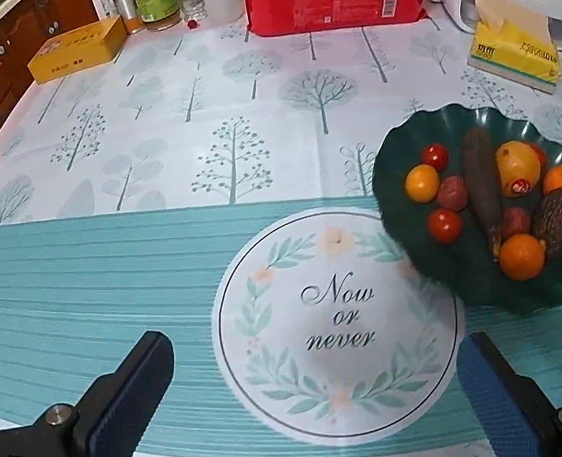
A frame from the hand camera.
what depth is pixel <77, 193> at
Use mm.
Around 403 mm

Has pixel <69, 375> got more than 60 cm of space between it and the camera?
No

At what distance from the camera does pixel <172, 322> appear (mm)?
Around 305 mm

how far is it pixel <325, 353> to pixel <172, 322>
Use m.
Around 0.129 m

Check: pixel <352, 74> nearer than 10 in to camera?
No

